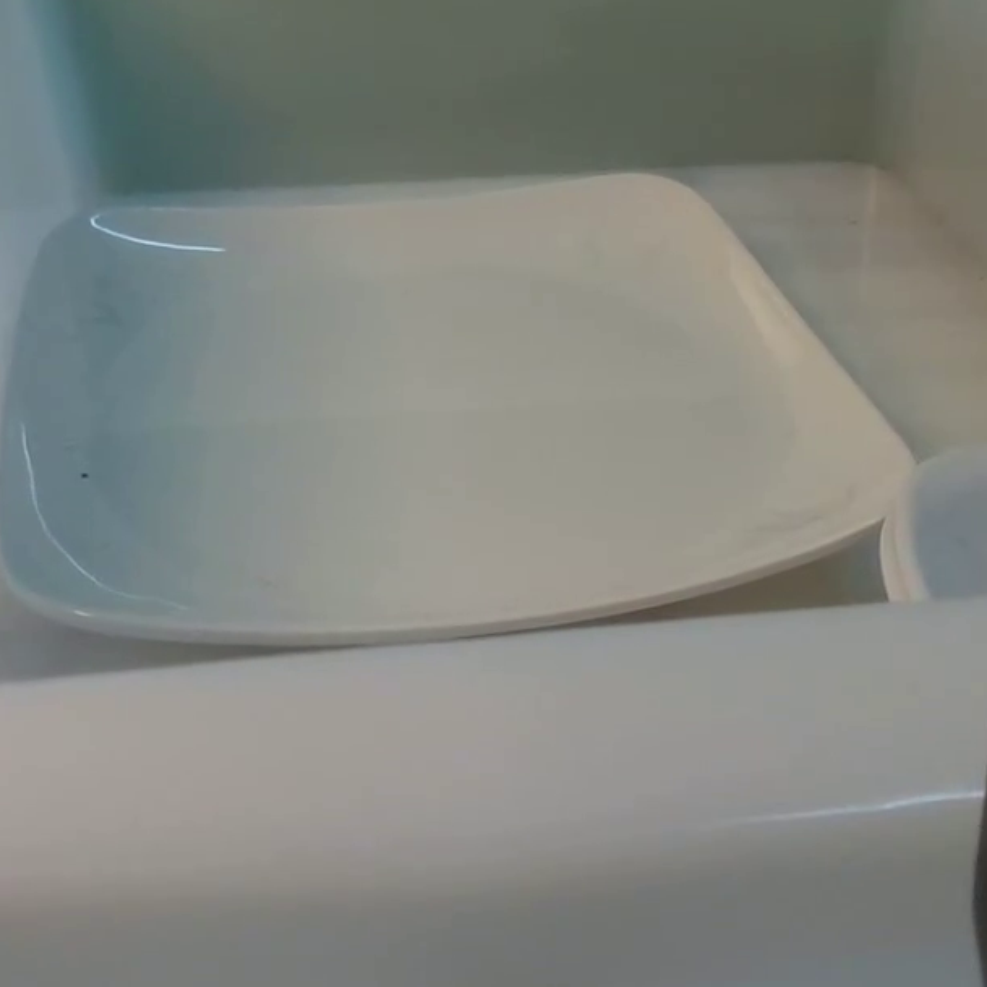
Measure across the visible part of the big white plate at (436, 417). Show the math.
Actual span ≈ 24.6 cm
Opposite edges: (3, 440), (854, 384)
Apparent span = √((854 - 3)² + (440 - 384)²) = 853 px
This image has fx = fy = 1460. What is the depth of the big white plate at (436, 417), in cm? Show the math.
Depth = focal length · actual span / apparent span = 1460 · 24.6 / 853 = 42.1 cm
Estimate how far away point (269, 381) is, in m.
0.451
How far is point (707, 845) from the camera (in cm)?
12.8
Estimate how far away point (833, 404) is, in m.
0.429
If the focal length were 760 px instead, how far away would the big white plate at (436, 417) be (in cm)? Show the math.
Depth = focal length · actual span / apparent span = 760 · 24.6 / 853 = 21.9 cm
